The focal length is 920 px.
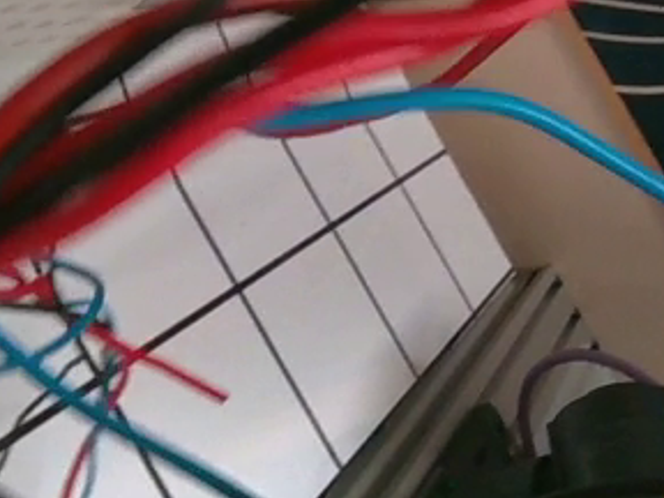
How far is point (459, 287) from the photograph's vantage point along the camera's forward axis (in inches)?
23.91

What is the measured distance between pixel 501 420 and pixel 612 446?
0.530ft

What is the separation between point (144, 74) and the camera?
0.439 m

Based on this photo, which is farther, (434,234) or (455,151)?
(455,151)

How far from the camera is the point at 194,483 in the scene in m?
0.363

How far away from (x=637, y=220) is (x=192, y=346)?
432mm

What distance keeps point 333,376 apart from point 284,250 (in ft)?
0.225

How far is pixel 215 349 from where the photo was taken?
0.402 metres

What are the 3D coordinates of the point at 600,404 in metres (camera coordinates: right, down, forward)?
(0.117, 0.068, 0.410)

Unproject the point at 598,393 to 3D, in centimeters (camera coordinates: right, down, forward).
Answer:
(11.9, 6.4, 41.8)

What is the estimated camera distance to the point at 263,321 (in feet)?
1.429

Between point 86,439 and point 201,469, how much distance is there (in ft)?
0.179

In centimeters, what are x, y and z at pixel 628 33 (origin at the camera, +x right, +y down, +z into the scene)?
(21.4, -15.7, 66.2)

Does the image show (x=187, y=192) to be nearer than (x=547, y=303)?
Yes

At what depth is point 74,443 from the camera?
327mm

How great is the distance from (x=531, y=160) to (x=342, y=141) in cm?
21.9

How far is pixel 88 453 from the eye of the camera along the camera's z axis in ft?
1.083

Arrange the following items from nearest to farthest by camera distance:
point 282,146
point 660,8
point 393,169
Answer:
1. point 282,146
2. point 393,169
3. point 660,8

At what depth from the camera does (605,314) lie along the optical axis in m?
0.740

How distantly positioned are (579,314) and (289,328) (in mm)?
371

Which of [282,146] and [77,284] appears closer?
[77,284]

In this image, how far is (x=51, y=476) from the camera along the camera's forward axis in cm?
31.5

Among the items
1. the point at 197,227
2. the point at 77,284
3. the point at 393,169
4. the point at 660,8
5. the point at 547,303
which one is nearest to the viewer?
the point at 77,284
